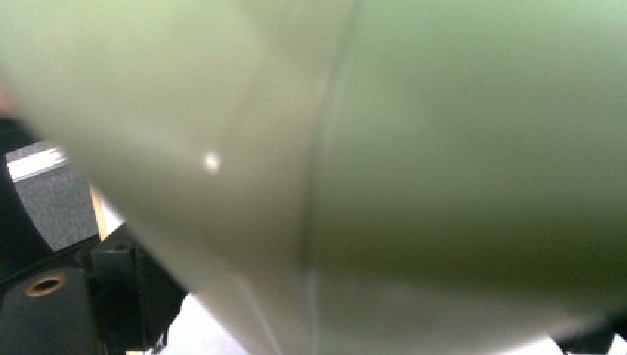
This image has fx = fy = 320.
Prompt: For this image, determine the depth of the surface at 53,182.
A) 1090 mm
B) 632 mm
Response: A)

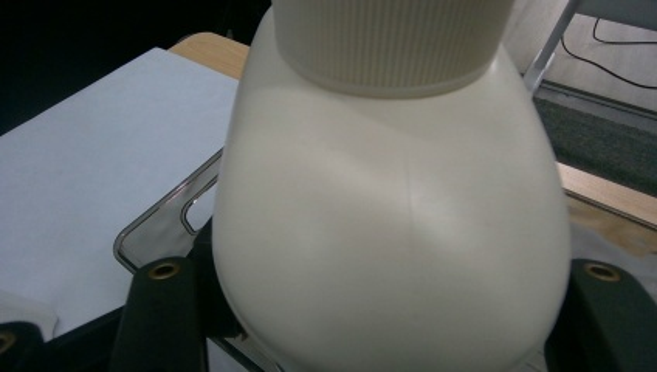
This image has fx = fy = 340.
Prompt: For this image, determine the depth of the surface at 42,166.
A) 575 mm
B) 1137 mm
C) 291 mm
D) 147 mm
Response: C)

